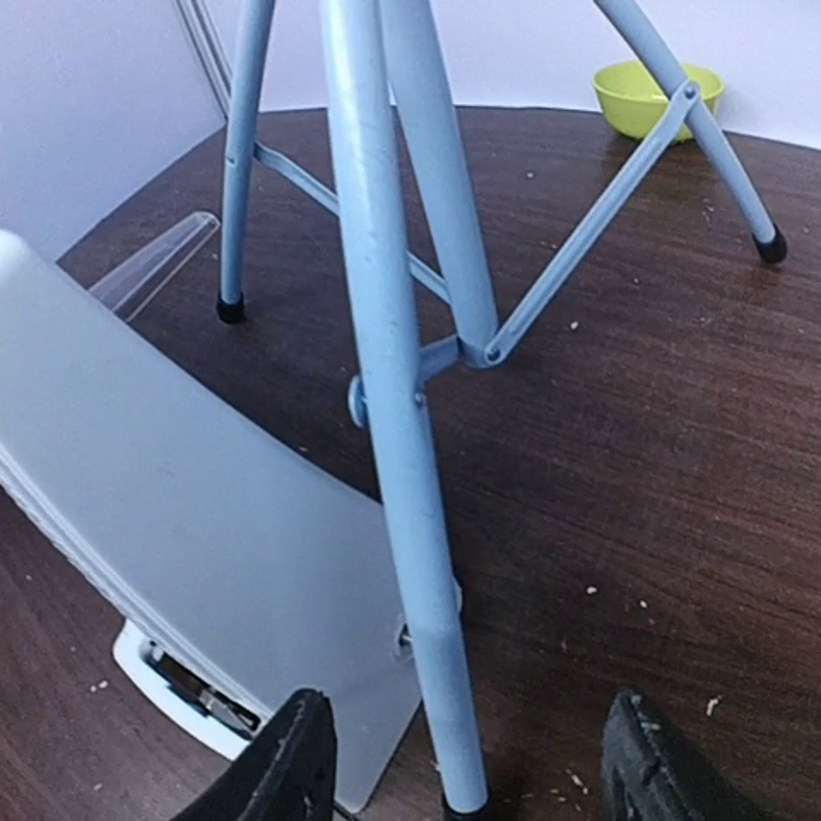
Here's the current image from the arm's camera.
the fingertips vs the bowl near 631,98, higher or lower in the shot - Lower.
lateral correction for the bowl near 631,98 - Right.
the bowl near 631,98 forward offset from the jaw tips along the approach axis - 38.5 centimeters.
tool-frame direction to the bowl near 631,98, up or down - Up.
